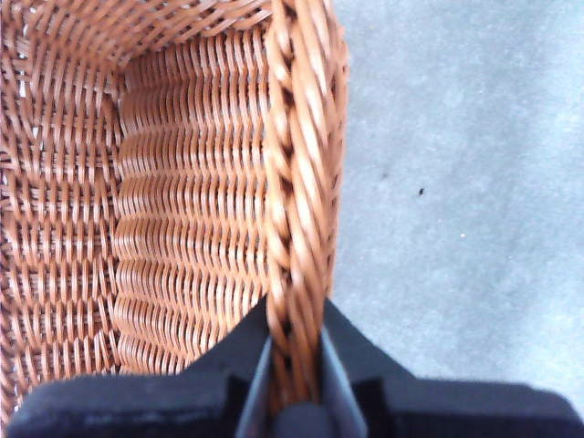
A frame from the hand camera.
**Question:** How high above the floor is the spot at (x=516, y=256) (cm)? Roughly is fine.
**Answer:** 0

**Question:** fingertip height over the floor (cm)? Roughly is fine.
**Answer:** 13

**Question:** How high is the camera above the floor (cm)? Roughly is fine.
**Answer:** 26

